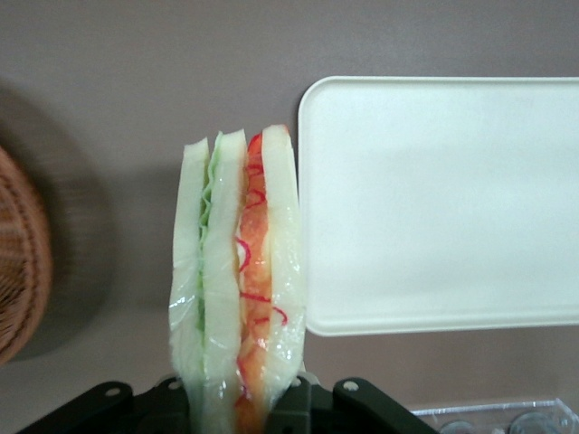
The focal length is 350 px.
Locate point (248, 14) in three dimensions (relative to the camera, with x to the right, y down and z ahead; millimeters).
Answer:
(-39, -183, 308)

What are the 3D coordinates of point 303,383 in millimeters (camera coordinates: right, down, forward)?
(4, 53, 114)

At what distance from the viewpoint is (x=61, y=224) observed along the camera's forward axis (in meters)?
0.341

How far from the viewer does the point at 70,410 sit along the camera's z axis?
0.320 ft

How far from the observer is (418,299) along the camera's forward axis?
0.387m

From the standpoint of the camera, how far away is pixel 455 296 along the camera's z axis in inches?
15.32

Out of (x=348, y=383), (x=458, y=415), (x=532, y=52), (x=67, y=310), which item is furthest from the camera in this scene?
(x=458, y=415)

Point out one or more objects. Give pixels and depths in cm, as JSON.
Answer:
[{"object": "sandwich", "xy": [238, 281], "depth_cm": 12.1}]

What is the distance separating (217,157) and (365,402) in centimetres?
11.1

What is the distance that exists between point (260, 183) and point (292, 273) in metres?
0.042

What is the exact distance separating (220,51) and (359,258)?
0.791ft

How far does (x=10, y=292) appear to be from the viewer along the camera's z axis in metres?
0.334

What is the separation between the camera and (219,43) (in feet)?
1.023

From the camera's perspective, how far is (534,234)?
376 millimetres

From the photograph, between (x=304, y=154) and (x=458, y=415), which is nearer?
(x=304, y=154)

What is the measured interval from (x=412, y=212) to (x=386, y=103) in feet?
0.367

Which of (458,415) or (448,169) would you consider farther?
(458,415)

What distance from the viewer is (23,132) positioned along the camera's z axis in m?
0.318
